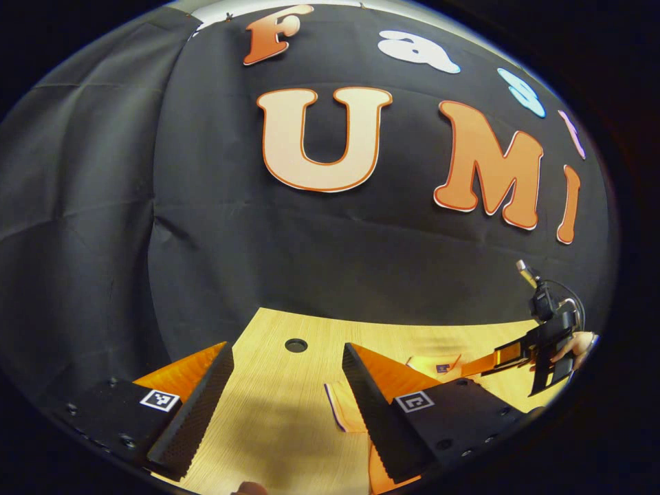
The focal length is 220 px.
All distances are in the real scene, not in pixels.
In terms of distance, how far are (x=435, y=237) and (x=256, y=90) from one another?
2.037 feet

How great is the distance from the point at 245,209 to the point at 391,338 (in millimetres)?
535

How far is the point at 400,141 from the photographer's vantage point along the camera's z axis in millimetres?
427

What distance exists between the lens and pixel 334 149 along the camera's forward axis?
456mm

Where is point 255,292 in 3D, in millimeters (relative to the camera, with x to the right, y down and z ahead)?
(-207, 145, 581)

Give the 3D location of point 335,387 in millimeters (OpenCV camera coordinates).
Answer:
(25, 306, 349)

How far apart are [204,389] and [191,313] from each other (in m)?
0.57

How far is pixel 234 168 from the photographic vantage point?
1.529ft

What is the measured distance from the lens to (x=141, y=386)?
0.05m

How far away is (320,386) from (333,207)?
1.433ft

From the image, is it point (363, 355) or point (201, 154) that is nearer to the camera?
point (363, 355)

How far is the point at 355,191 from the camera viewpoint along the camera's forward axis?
1.581 feet

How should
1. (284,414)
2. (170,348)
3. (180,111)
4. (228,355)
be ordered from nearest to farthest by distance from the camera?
(228,355) → (284,414) → (180,111) → (170,348)

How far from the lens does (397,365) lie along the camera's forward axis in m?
0.11

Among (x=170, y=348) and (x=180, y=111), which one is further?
(x=170, y=348)

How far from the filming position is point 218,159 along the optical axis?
444 millimetres

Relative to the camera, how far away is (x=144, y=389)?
0.05 m

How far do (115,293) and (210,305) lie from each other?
0.910 feet

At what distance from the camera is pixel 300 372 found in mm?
383

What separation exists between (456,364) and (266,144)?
763mm

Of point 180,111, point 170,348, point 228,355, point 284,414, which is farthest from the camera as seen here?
point 170,348

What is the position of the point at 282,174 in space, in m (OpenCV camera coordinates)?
(-0.105, -0.196, 0.486)

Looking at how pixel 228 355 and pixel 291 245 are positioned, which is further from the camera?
pixel 291 245
